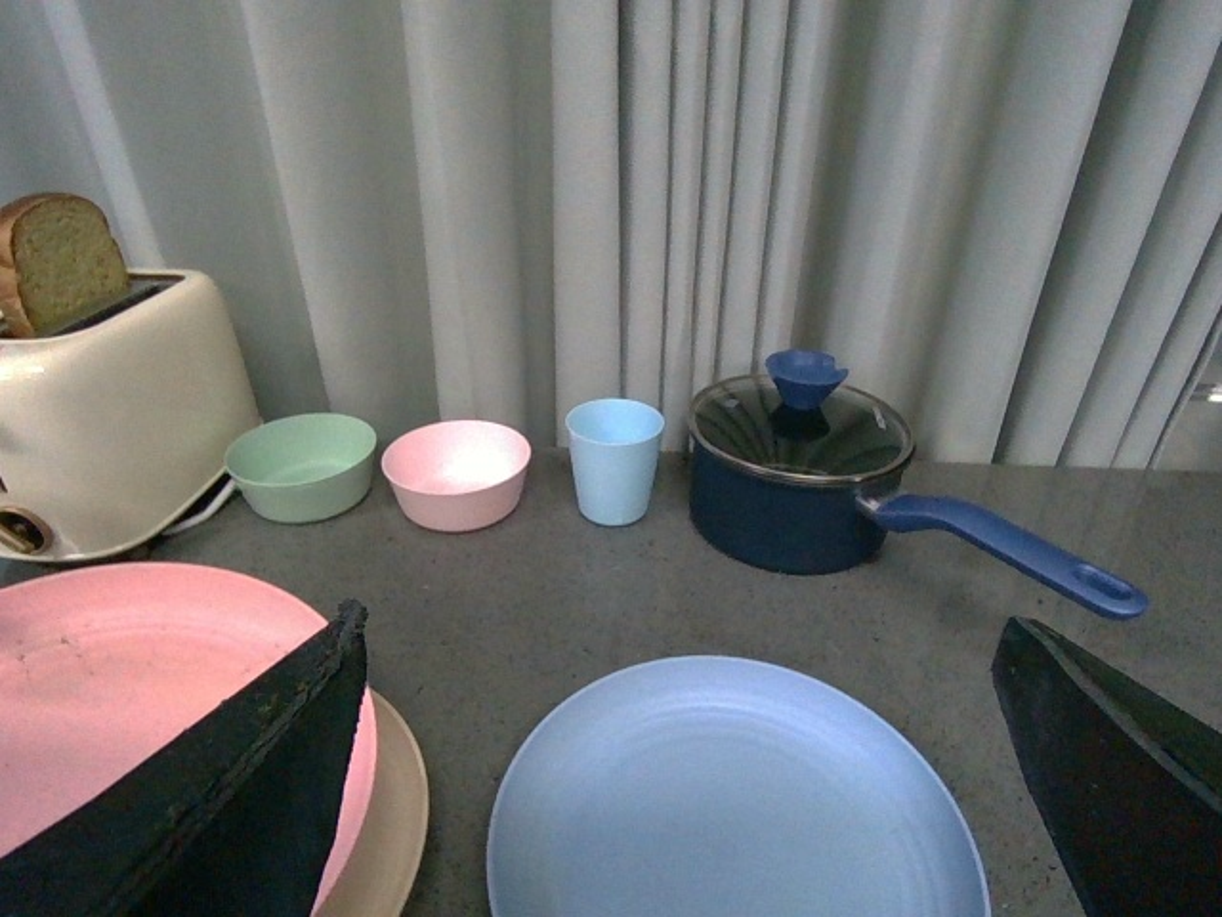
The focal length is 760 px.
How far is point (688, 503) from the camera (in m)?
0.628
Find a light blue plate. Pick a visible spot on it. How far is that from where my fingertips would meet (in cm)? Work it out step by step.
Where the fingertips would meet: pixel (671, 639), depth ≈ 10.0 cm
Light blue plate: pixel (694, 784), depth ≈ 39.1 cm
Ahead = object depth - fingertip depth = 39.1 - 10.0 = 29.1 cm
Right of the fingertips ≈ 3.5 cm
Down from the fingertips ≈ 14.1 cm
Distance = sqrt(ahead^2 + right^2 + down^2) = sqrt(29.1^2 + 3.5^2 + 14.1^2) = 32.5 cm
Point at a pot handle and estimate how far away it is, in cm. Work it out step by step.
Location: (1093, 587)
Edges: (882, 497), (1147, 603)
Size in pixels = sqrt((1147 - 882)^2 + (603 - 497)^2) = 285 px
Actual size ≈ 16.2 cm
Depth = focal length * actual size / size in pixels = 760 * 16.2 / 285 = 43.2 cm
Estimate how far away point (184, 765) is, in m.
0.070
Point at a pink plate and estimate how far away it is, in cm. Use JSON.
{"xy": [121, 654], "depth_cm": 41.1}
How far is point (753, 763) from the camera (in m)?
0.404
